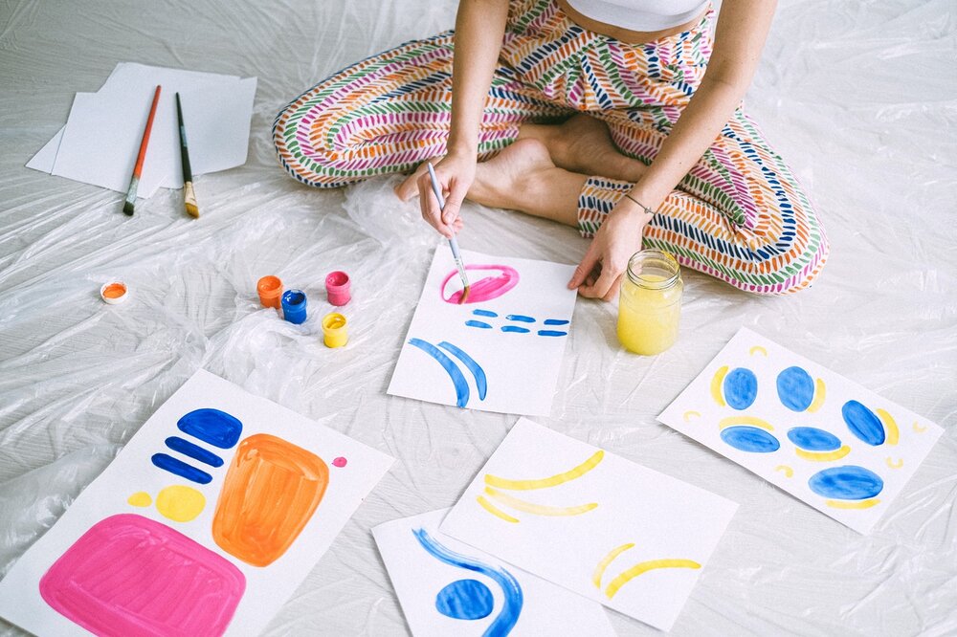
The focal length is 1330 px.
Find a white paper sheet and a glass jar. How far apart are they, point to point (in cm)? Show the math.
White paper sheet: pixel (592, 521), depth ≈ 148.4 cm
Glass jar: pixel (650, 302), depth ≈ 160.4 cm
Difference across the image ≈ 25.9 cm
Depth difference = 160.4 - 148.4 = 12.0 cm
Straight-line distance = √(difference across the image² + depth difference²) = √(25.9² + 12.0²) = 28.5 cm
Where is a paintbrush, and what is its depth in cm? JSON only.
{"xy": [453, 238], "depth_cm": 170.9}
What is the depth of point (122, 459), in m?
1.541
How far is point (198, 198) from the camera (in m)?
1.915
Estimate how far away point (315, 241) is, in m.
1.849
